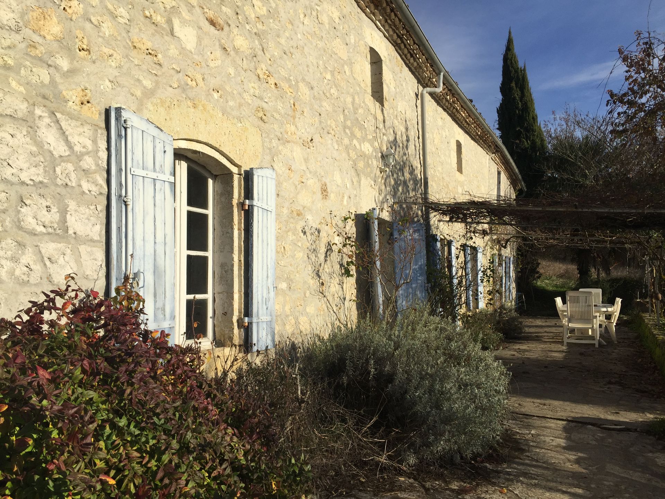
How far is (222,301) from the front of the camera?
4090 millimetres

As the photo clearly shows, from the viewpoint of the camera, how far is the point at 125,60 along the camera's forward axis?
10.4ft

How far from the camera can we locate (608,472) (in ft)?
11.3

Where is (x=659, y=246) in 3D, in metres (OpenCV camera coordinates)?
(4.62, -0.05, 7.73)

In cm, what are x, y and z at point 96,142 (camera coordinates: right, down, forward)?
(-127, -58, 295)

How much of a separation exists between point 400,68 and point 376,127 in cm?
142

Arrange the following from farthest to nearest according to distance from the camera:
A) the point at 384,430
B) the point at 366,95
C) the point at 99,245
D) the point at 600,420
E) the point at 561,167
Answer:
the point at 561,167
the point at 366,95
the point at 600,420
the point at 384,430
the point at 99,245

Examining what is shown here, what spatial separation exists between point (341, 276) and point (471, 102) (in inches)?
245

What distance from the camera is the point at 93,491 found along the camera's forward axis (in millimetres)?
1694

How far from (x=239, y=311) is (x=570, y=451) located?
2565 mm

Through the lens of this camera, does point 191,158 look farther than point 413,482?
Yes

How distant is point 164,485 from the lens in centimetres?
188

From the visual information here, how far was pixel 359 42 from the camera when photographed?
642 centimetres

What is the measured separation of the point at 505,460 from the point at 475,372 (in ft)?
1.99

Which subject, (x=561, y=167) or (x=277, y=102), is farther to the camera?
(x=561, y=167)

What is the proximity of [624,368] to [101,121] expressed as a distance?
6.95 metres

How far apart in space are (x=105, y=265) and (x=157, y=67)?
1293 mm

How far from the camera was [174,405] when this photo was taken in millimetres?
2027

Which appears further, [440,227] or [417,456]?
[440,227]

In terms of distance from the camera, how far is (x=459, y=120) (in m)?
10.9

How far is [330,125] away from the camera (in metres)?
5.58

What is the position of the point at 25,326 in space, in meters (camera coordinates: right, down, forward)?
(-1.14, 0.29, 2.04)

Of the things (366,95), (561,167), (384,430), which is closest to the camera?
(384,430)
